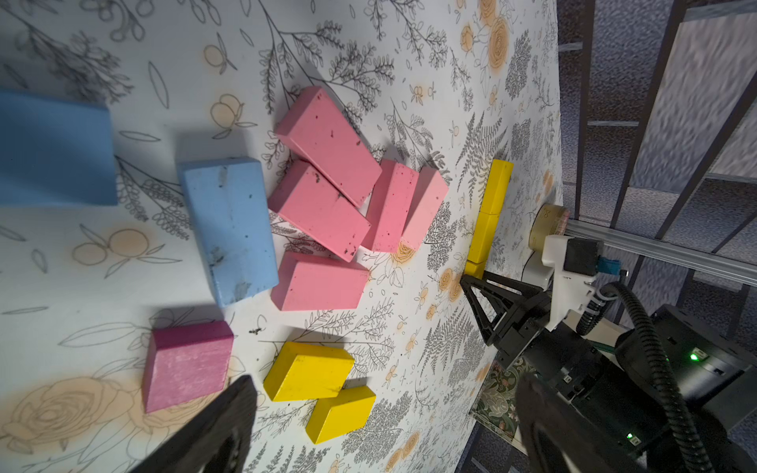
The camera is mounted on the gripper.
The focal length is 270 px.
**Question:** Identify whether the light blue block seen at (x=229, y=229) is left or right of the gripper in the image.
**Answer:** Left, no doubt.

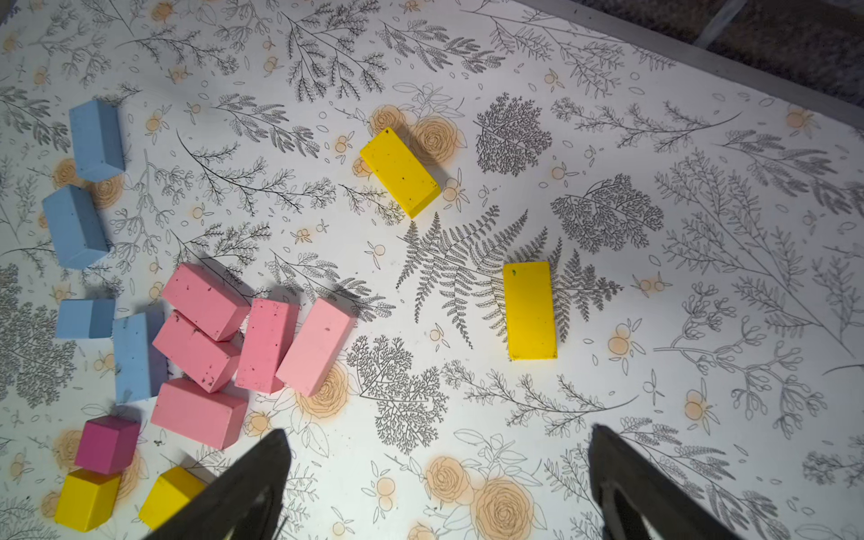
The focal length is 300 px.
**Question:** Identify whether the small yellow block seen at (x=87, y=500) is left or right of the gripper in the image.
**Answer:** Left, no doubt.

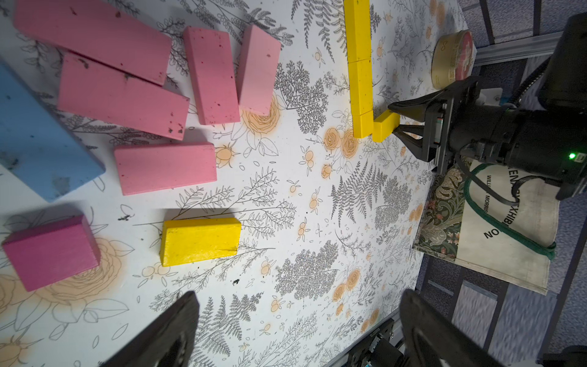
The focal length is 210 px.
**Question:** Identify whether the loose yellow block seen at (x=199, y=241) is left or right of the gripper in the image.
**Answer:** Left, no doubt.

